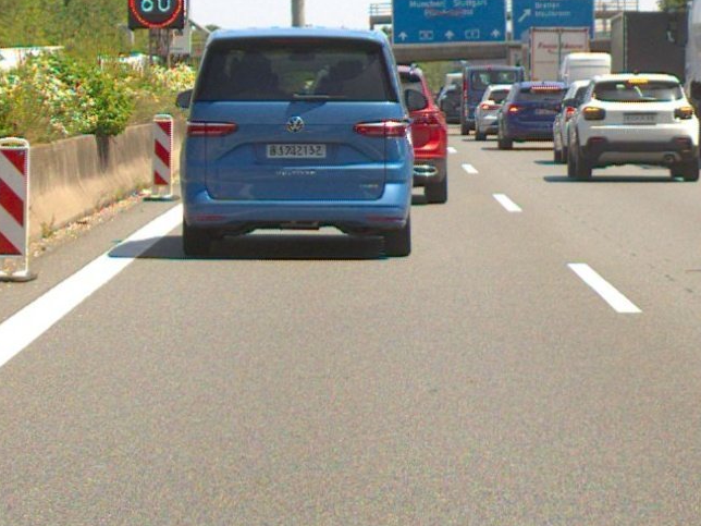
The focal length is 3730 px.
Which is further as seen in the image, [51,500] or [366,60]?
[366,60]

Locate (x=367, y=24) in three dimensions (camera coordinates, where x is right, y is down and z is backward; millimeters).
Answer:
(133, -1932, -30345)

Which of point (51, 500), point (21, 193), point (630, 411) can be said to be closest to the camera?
point (51, 500)

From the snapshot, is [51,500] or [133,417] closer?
[51,500]

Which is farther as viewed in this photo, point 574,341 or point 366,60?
point 366,60

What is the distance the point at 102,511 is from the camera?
12.8 m

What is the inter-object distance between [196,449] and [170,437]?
0.48 metres

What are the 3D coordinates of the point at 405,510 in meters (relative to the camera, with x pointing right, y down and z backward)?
(0.19, 0.84, -12.83)

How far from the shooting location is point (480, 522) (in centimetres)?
1255

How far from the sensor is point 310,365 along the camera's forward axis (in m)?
19.0

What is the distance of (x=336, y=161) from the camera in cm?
2975

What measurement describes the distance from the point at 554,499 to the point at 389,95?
54.7 feet

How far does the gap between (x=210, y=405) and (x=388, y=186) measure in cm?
1310

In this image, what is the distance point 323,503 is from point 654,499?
1.21 meters

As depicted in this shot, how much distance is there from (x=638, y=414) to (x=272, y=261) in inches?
493

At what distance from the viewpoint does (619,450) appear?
1492cm

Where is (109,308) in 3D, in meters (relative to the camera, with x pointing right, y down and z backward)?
(-1.51, 0.28, -23.46)

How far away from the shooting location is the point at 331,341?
20667 millimetres

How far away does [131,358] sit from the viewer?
1962cm

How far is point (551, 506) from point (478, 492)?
446 mm

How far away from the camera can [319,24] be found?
30.2 meters

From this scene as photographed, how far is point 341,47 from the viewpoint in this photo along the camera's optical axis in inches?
1178

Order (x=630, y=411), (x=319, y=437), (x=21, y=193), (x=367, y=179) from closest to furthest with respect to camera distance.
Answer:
(x=319, y=437) < (x=630, y=411) < (x=21, y=193) < (x=367, y=179)
